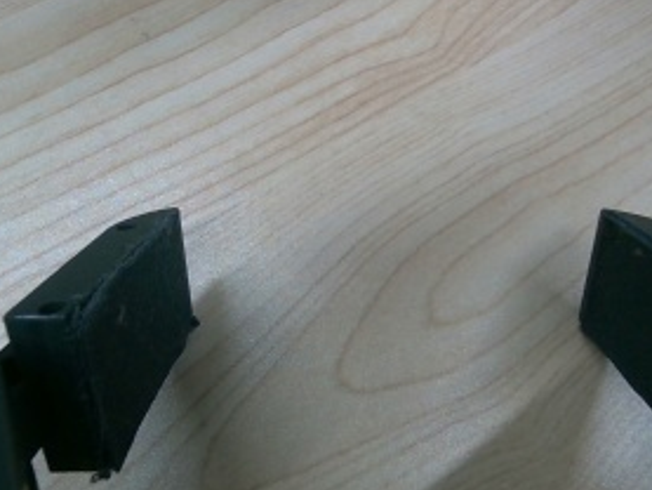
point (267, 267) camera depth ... 11 cm
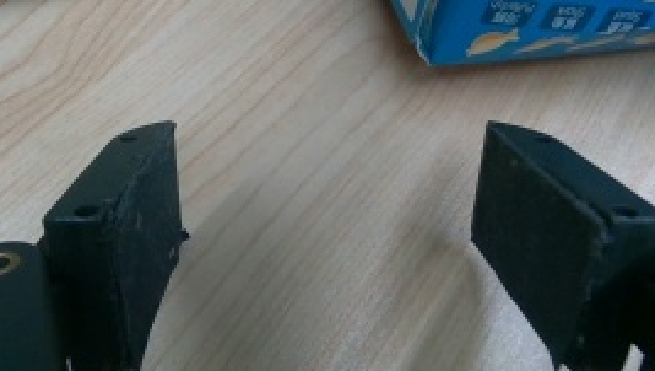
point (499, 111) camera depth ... 13 cm
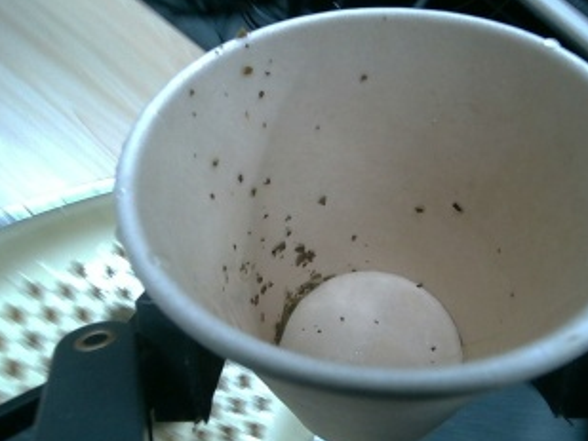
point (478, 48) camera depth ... 8 cm
